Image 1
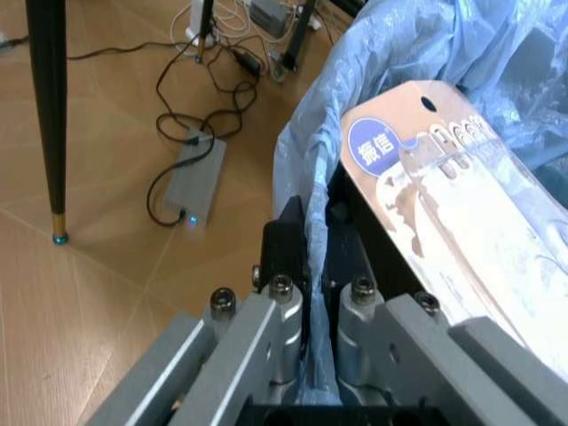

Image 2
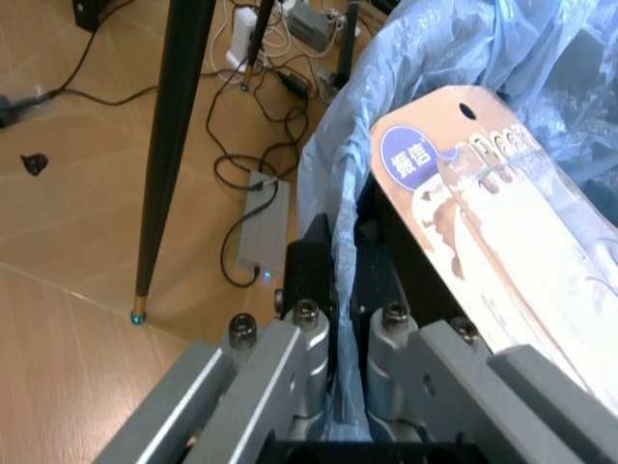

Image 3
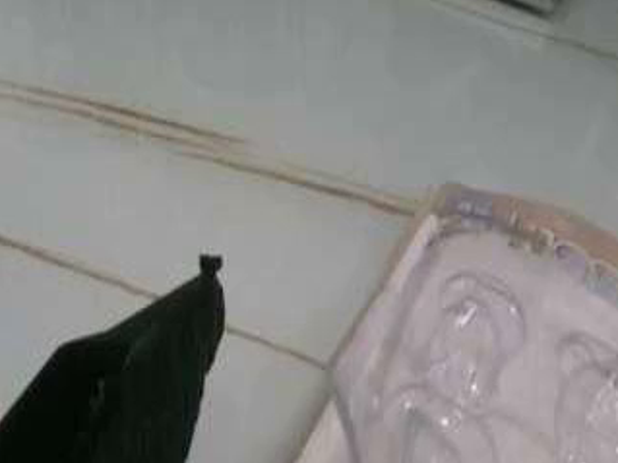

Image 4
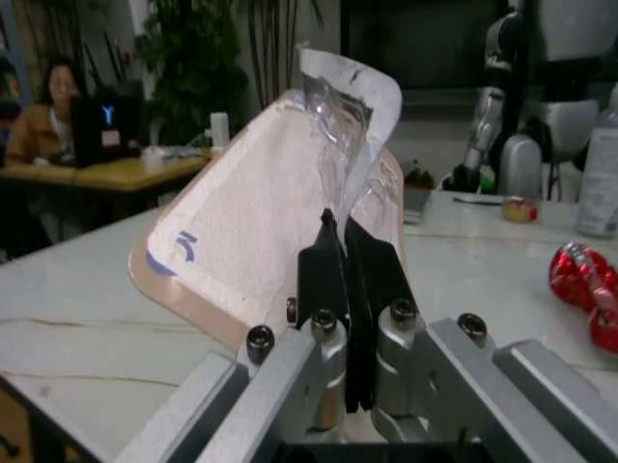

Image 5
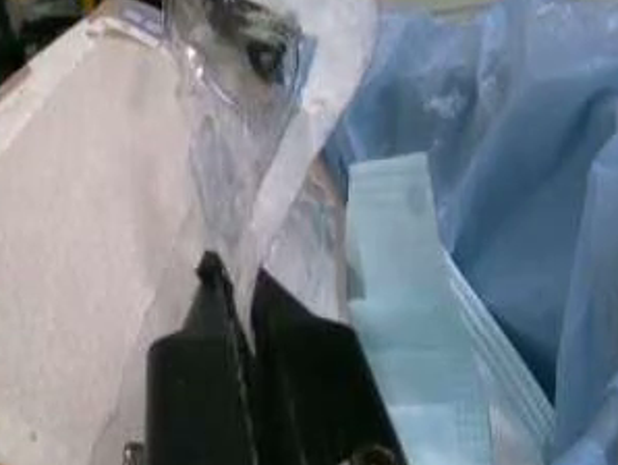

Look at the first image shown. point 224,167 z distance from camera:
39.5 inches
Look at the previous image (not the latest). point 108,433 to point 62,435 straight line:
1.6 inches
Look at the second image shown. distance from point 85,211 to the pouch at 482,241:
35.7 inches
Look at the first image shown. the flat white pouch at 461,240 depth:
4.0 inches
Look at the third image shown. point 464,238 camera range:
9.6 inches
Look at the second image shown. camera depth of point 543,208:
4.8 inches
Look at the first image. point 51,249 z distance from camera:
27.6 inches
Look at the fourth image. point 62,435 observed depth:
9.6 inches
